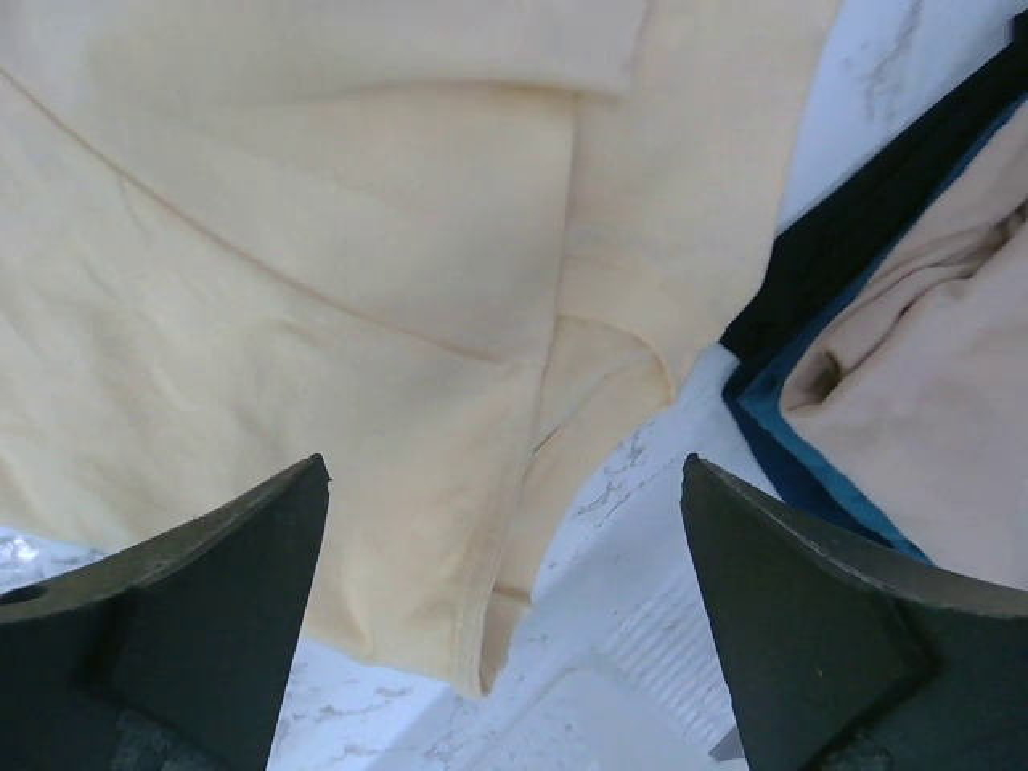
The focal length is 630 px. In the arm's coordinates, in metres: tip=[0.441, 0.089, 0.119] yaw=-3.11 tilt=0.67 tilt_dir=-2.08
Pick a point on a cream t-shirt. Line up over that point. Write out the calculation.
Cream t-shirt: pixel (322, 289)
Spot straight below the gripper: (400, 367)
Offset right in the picture ≈ -0.027 m
Offset up in the picture ≈ 0.032 m
Picture right, in the arm's axes = (cos(yaw), sin(yaw)) = (cos(-3.11), sin(-3.11)) = (-1.000, -0.032)
Picture up, in the arm's axes = (-sin(yaw), cos(yaw)) = (0.032, -1.000)
Move = offset right · picture right + offset up · picture up = -0.027 · (-1.000, -0.032) + 0.032 · (0.032, -1.000) = (0.028, -0.031) m
New position = tip + move = (0.441, 0.089) + (0.028, -0.031) = (0.469, 0.058) m
Distance to move = √(0.028² + (-0.031)²) = 0.042 m
Lined up before moving (within 0.02 m)? 0.042 ≥ 0.02, so no
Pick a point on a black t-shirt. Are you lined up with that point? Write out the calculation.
Black t-shirt: pixel (900, 185)
Spot straight below the gripper: (400, 367)
Offset right in the picture ≈ 0.230 m
Offset up in the picture ≈ 0.067 m
Picture right, in the arm's axes = (cos(yaw), sin(yaw)) = (cos(-3.11), sin(-3.11)) = (-1.000, -0.032)
Picture up, in the arm's axes = (-sin(yaw), cos(yaw)) = (0.032, -1.000)
Move = offset right · picture right + offset up · picture up = 0.230 · (-1.000, -0.032) + 0.067 · (0.032, -1.000) = (-0.228, -0.074) m
New position = tip + move = (0.441, 0.089) + (-0.228, -0.074) = (0.213, 0.015) m
Distance to move = √((-0.228)² + (-0.074)²) = 0.240 m
Lined up (within 0.02 m)? 0.240 ≥ 0.02, so no
